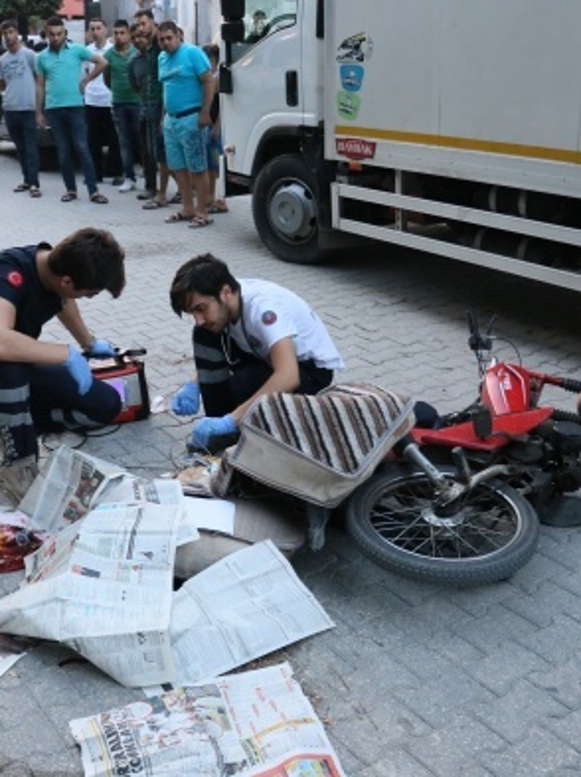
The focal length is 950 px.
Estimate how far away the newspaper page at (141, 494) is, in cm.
324.6
